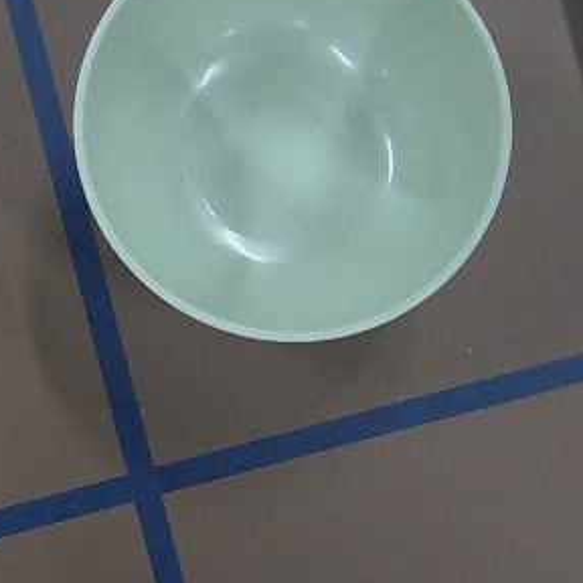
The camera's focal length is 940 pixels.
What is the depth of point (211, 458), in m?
0.34
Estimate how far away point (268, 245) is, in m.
0.33
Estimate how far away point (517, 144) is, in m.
0.34
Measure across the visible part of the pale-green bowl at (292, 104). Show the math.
True span ≈ 13.3 cm
Opposite edges: (73, 126), (509, 126)
Span in pixels = 509 - 73 = 436 px
